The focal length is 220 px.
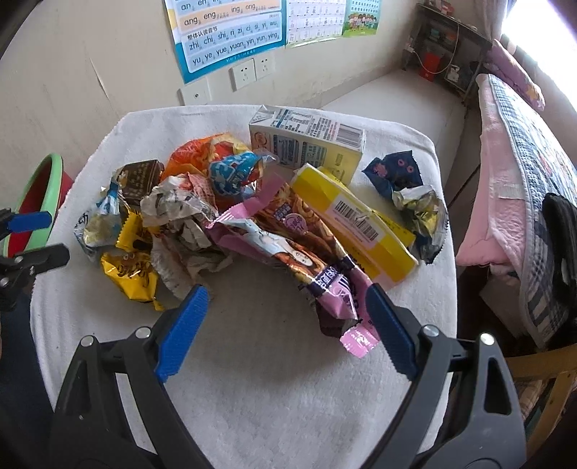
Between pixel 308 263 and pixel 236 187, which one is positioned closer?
pixel 308 263

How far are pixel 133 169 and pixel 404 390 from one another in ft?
1.17

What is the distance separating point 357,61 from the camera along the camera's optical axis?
95.8cm

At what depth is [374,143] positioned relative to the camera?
0.26m

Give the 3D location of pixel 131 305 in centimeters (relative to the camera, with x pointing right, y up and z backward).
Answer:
(-14.9, -7.6, -16.4)

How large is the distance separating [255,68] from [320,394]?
79.7 centimetres

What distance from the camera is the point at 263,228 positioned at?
0.17 m

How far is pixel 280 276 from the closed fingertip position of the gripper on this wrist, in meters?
0.05

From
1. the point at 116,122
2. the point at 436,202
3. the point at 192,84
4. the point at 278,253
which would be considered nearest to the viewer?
the point at 278,253

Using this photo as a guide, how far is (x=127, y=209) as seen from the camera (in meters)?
0.15

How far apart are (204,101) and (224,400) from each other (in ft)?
2.23

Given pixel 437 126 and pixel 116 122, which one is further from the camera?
pixel 437 126

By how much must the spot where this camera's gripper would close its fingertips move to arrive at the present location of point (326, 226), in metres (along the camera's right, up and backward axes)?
(0.029, 0.037, -0.037)

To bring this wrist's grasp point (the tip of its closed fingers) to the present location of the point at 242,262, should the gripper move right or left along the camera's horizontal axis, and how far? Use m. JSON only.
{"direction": "left", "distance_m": 0.040}

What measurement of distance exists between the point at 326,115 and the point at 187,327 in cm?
29.2

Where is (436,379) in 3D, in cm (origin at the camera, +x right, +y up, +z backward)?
(4.4, -4.6, -4.3)

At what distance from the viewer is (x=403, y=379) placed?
0.14 metres

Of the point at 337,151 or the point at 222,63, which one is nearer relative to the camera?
the point at 337,151

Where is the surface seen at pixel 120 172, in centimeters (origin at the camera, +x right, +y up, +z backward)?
(-20.4, 6.6, -21.0)

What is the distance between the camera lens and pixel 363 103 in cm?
106.0

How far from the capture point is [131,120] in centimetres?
29.5

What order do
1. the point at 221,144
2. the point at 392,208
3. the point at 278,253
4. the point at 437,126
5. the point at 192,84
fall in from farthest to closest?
the point at 437,126 > the point at 192,84 > the point at 392,208 > the point at 221,144 > the point at 278,253

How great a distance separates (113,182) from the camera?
0.583 feet

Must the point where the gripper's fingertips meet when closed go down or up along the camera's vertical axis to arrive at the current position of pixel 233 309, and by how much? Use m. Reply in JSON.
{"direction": "down", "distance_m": 0.032}

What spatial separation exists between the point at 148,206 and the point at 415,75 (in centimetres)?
220.1

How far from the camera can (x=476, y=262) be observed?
9.04 inches

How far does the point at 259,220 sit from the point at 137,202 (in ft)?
0.47
